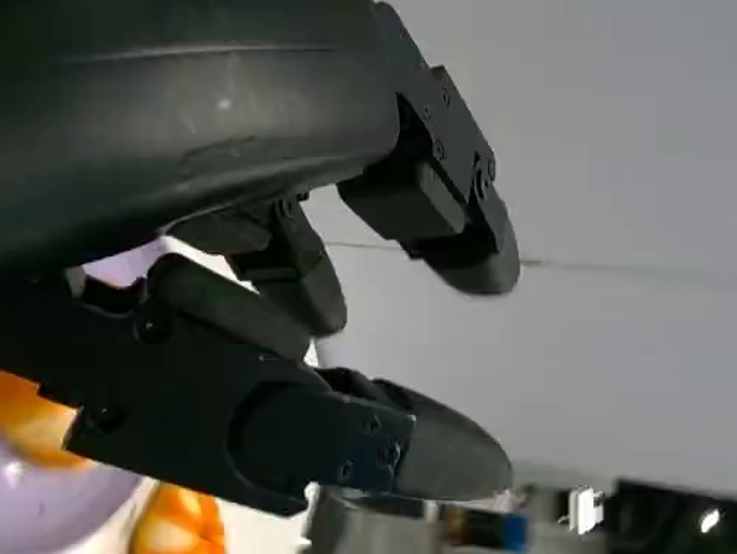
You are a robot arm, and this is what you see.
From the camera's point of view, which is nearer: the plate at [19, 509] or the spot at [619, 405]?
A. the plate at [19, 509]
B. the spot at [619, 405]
A
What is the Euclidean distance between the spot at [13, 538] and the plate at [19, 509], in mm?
13 millimetres.
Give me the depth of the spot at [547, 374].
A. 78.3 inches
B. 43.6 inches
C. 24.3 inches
C
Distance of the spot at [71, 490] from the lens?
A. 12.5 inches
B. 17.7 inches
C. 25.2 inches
A
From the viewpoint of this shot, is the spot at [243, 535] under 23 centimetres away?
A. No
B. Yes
A
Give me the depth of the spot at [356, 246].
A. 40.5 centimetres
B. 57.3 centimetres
B
